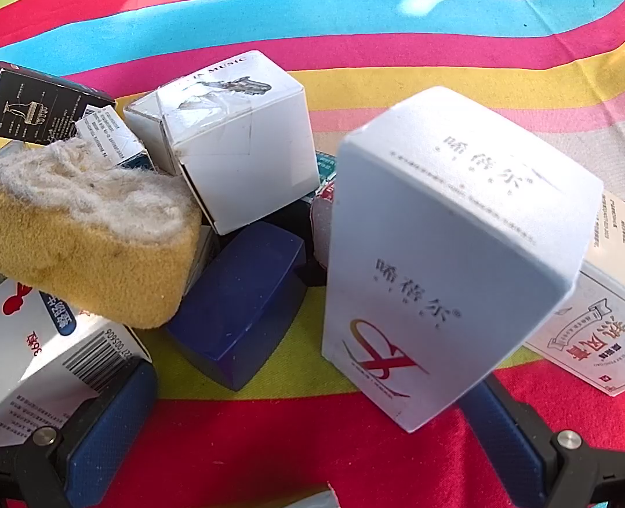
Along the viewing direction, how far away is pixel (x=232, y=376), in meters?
0.100 meters, roughly.
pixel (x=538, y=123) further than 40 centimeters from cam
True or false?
False.
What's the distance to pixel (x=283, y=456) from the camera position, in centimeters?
About 9.6 centimeters from the camera.
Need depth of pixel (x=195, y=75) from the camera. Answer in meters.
Maybe 0.102 meters.
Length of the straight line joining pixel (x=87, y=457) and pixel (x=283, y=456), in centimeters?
They're about 5.8 centimeters apart.
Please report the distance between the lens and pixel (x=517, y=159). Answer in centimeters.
Approximately 5.2 centimeters.
